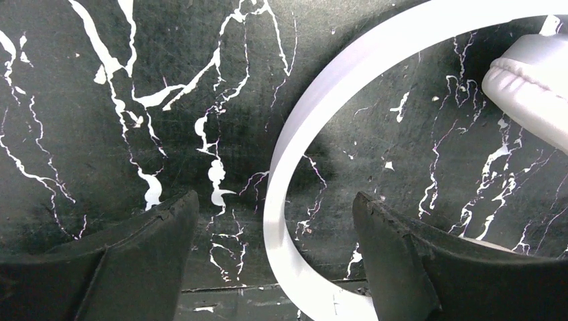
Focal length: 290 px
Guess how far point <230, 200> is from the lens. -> 16.1 cm.
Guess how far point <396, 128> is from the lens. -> 15.6 cm.
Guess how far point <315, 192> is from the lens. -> 16.8 cm.
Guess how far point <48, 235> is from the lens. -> 15.2 cm.
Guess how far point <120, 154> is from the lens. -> 13.7 cm.
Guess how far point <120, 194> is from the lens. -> 14.7 cm.
